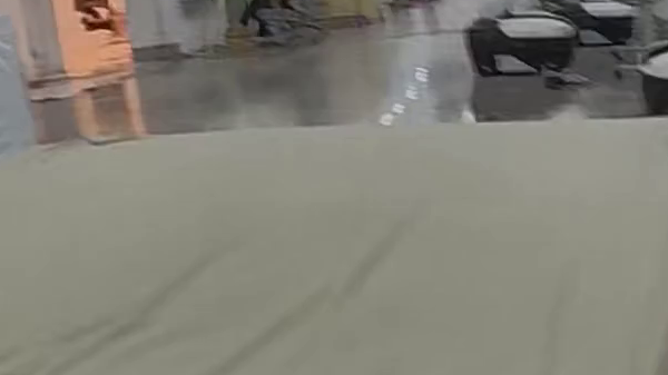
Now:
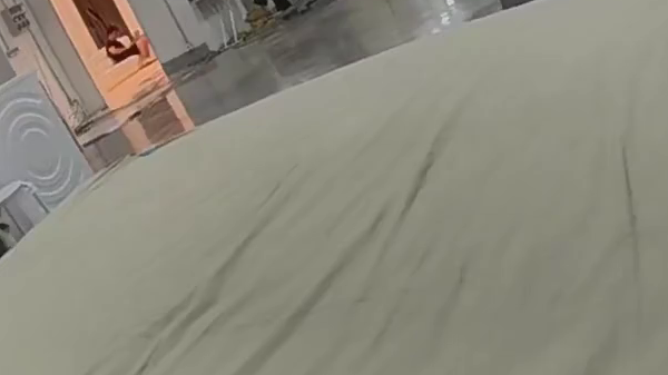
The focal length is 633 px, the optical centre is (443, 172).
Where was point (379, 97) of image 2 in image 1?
[339, 171]
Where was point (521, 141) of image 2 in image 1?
[465, 264]
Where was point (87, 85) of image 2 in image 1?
[53, 42]
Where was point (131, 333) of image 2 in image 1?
[52, 329]
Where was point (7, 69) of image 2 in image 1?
out of view
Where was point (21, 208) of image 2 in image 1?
out of view
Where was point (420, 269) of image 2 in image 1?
[346, 361]
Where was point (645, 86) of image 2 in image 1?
[590, 245]
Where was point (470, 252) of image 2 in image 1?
[395, 358]
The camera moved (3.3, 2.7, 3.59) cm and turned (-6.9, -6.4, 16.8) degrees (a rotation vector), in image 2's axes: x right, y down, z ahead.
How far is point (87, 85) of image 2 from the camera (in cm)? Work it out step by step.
Same point in image 1: (53, 42)
Lens distortion: too large to triangulate
Depth ≈ 741.2 cm
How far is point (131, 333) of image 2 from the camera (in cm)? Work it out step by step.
Same point in image 1: (52, 329)
Lens distortion: too large to triangulate
Depth ≈ 57.7 cm
